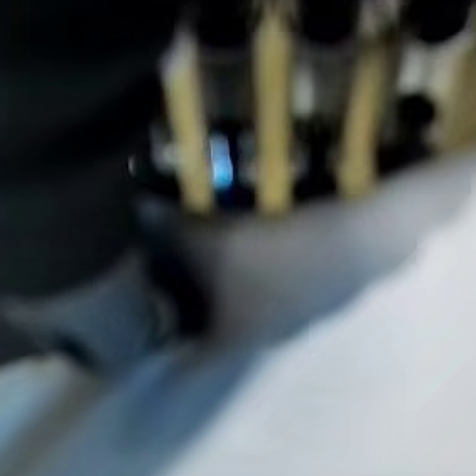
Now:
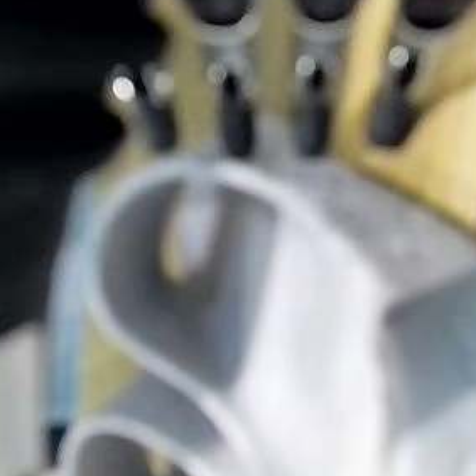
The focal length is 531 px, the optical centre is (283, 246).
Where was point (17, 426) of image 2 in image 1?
moved
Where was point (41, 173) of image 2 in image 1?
on the gripper
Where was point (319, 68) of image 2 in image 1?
moved
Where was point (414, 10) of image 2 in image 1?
on the gripper
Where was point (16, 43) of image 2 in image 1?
on the gripper
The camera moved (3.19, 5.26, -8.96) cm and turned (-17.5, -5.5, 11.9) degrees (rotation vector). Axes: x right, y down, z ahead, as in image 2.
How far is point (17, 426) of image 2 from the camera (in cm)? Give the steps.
In image 1: it moved, so can't triangulate
Depth ≈ 9.8 cm
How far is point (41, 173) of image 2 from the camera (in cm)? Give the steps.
In image 1: it moves with the camera, so can't triangulate
Depth ≈ 6.8 cm
